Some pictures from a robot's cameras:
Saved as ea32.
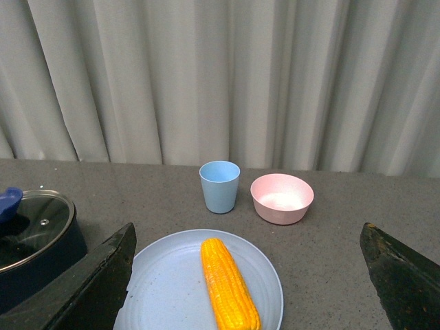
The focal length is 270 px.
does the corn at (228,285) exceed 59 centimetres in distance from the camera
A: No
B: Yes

A

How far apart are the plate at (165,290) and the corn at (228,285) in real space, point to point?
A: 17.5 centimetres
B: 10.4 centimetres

B

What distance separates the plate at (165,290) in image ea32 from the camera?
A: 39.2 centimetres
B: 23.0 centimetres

A

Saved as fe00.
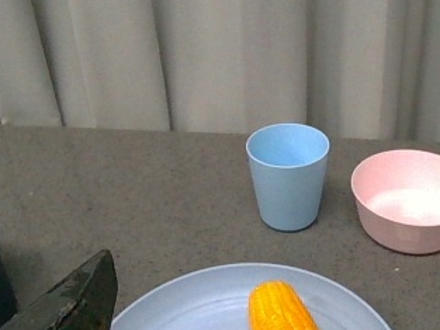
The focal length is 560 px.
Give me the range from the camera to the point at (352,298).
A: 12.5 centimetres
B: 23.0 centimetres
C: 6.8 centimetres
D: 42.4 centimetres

D

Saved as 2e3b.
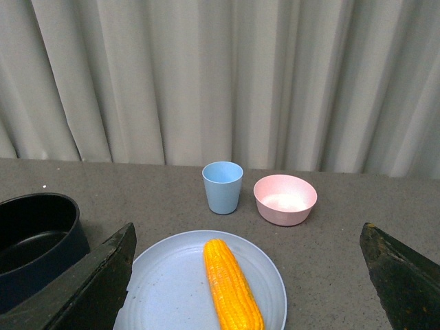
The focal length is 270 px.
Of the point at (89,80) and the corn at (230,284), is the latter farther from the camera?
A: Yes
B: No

B

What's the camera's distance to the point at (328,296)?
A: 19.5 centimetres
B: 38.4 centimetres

B

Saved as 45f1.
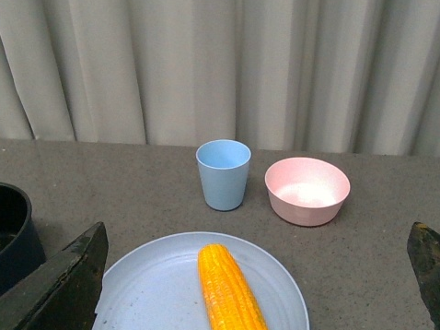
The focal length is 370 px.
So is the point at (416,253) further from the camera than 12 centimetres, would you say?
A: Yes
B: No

B

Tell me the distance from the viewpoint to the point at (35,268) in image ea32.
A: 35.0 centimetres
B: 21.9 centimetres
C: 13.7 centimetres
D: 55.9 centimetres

A

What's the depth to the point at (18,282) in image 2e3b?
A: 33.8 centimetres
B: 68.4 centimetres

A

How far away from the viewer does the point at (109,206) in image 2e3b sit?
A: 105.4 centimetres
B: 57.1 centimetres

B

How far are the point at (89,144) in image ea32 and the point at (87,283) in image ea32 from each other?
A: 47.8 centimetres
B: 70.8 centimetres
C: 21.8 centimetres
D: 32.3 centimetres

B

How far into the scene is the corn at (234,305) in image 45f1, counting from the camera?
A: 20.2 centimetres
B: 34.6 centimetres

B

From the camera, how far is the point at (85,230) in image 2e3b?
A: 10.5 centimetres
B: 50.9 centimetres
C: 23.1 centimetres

B

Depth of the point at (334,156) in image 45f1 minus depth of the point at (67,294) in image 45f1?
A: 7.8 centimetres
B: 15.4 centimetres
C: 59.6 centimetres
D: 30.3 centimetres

C

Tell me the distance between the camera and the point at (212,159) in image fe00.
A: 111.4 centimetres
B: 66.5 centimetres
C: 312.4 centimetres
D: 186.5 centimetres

B

